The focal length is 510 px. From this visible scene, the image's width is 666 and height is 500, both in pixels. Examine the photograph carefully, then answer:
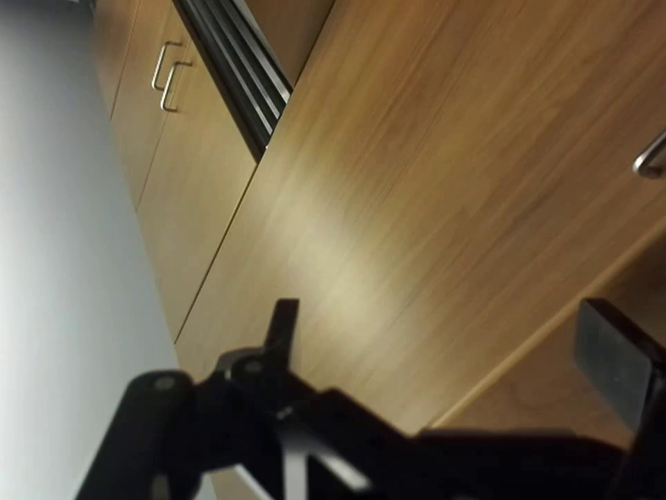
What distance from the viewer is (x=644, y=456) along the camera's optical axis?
80 millimetres

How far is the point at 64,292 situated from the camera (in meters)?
1.126

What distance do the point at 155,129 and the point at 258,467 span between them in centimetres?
102.5

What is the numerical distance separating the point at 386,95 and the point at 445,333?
24.3 centimetres

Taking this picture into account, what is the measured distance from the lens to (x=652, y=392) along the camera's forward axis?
121 millimetres

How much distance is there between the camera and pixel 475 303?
41.7cm

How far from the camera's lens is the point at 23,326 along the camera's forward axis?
41.03 inches

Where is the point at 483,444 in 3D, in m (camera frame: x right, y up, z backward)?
(0.027, -0.036, -0.093)

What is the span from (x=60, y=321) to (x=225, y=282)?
1.715 feet

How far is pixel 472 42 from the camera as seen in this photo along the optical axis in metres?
0.431

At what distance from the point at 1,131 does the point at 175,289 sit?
2.807 feet

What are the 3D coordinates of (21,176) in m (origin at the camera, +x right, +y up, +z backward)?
(-0.793, 0.187, -1.301)

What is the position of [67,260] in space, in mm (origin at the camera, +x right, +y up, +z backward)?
(-617, -23, -1186)

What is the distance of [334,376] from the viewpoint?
566mm

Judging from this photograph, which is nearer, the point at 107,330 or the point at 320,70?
the point at 320,70

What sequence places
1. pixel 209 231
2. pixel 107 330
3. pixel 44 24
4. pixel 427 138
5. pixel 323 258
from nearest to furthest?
pixel 427 138, pixel 323 258, pixel 209 231, pixel 107 330, pixel 44 24

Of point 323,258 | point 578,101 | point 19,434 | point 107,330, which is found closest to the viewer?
point 578,101

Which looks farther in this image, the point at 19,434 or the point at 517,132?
the point at 19,434

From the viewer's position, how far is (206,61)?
2.773ft

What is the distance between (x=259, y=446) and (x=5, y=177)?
143.3 cm

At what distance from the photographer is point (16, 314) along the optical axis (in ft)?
3.464

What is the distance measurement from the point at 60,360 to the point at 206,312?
411 mm

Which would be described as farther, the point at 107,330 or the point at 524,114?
the point at 107,330
